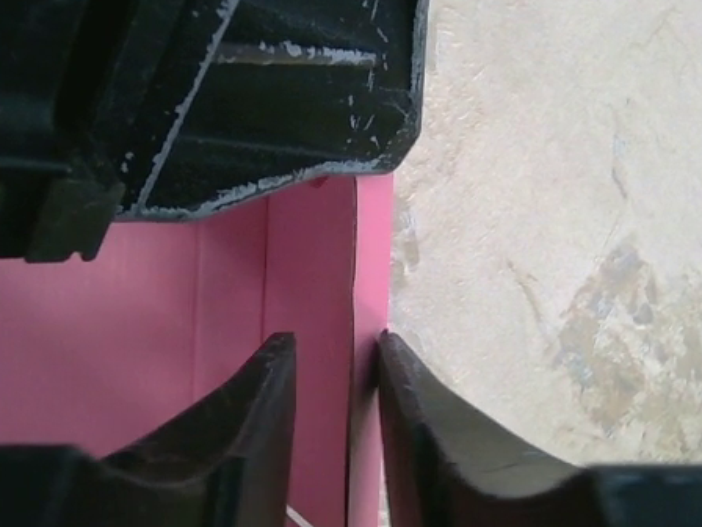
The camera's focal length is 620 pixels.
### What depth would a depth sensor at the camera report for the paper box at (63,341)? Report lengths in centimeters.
18.0

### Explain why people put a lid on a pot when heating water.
A lid keeps the heat in, so the water boils sooner.

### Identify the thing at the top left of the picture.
It is a black, hard-looking piece with raised ridges and scuffed edges.

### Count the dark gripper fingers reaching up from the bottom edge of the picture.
Two.

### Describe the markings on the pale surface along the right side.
It has scuffs and irregular patches of grey and brown.

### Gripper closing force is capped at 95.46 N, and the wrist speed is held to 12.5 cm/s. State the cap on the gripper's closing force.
The closing force is capped at 95.46 N.

